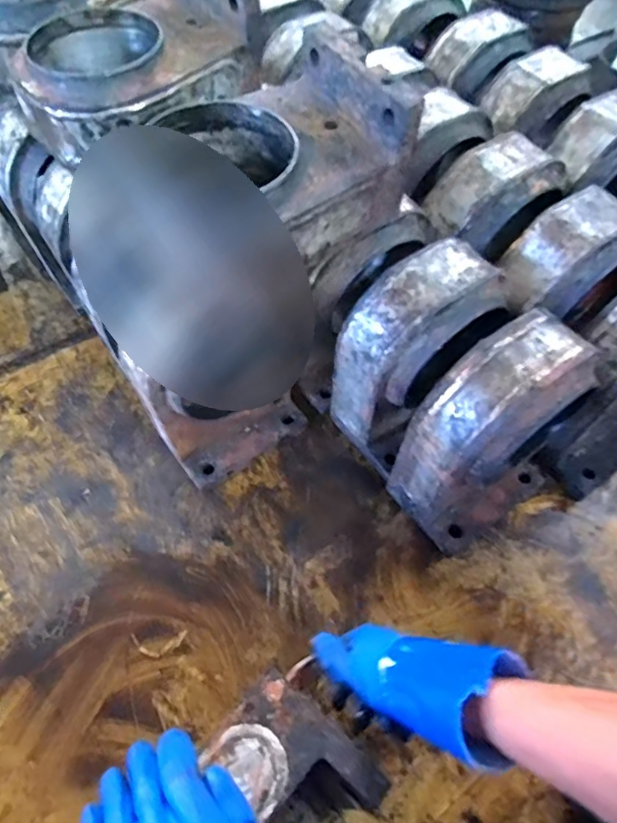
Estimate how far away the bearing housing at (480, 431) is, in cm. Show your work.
Edges: (576, 333), (416, 524)
True span ≈ 32.1 cm
Apparent span = √((576 − 416)² + (524 − 333)²) = 249 px
Focal length ≈ 550 px
Depth = focal length × true span ÷ apparent span = 550 × 32.1 ÷ 249 = 70.9 cm
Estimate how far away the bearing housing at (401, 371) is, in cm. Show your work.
Edges: (478, 254), (341, 432)
True span ≈ 31.0 cm
Apparent span = √((478 − 341)² + (432 − 254)²) = 225 px
Depth = focal length × true span ÷ apparent span = 550 × 31.0 ÷ 225 = 75.8 cm
